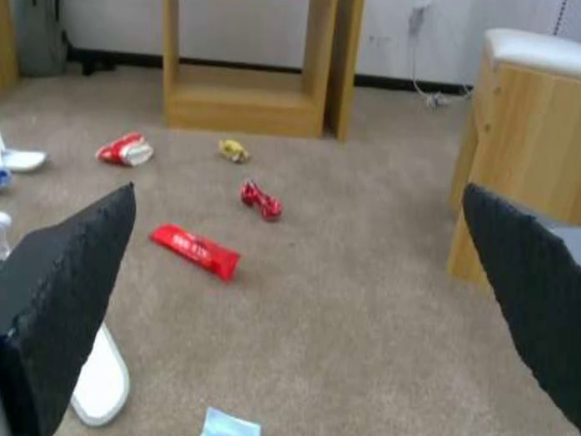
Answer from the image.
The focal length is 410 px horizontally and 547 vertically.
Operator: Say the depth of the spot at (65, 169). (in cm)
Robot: 113cm
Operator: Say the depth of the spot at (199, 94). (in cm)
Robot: 146cm
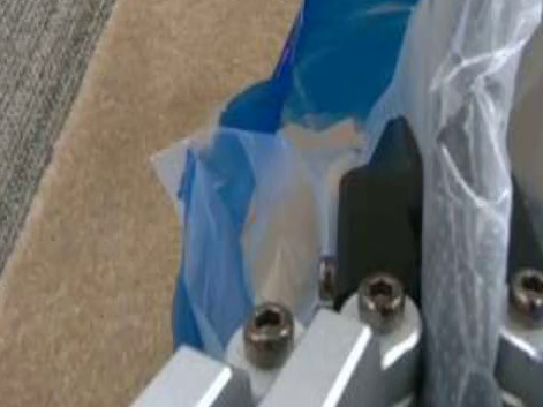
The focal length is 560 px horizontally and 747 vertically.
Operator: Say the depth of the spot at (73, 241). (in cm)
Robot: 42cm
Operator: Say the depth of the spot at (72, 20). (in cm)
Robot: 47cm
